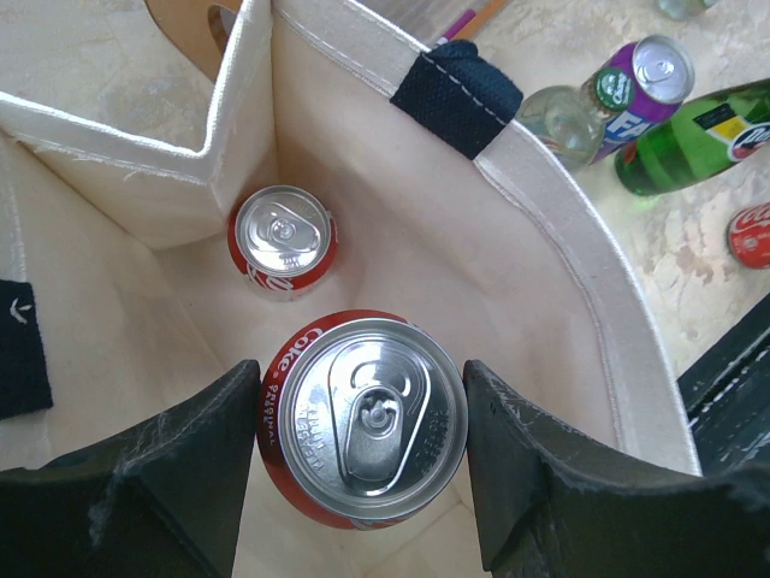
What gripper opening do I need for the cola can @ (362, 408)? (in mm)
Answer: roughly 58mm
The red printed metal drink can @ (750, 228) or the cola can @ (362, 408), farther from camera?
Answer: the red printed metal drink can
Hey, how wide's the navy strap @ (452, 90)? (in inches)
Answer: roughly 1.4in
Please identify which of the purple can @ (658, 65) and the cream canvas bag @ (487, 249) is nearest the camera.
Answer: the cream canvas bag
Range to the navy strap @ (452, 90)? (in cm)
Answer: roughly 15.2cm
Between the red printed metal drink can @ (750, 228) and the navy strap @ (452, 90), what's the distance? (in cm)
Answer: roughly 44.8cm
